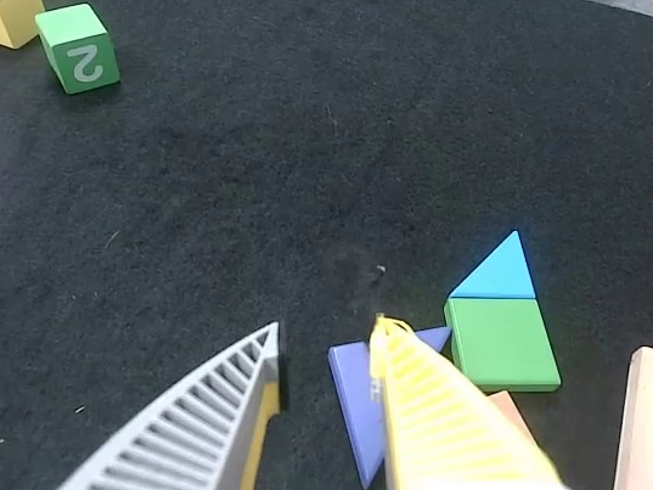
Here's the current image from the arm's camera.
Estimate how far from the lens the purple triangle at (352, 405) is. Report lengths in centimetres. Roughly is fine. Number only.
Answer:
18
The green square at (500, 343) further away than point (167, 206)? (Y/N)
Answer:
N
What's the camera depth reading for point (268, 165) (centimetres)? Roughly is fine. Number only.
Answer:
25
